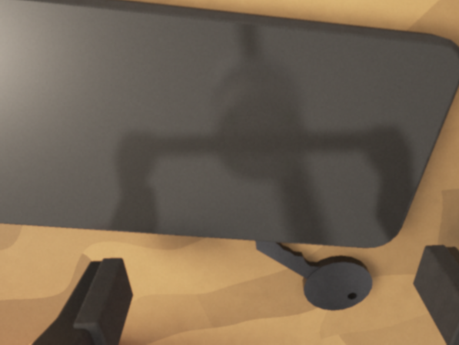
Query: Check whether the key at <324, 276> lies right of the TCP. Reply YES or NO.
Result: YES
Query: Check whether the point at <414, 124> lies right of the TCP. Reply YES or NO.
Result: YES
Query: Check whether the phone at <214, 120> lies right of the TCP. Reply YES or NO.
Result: NO
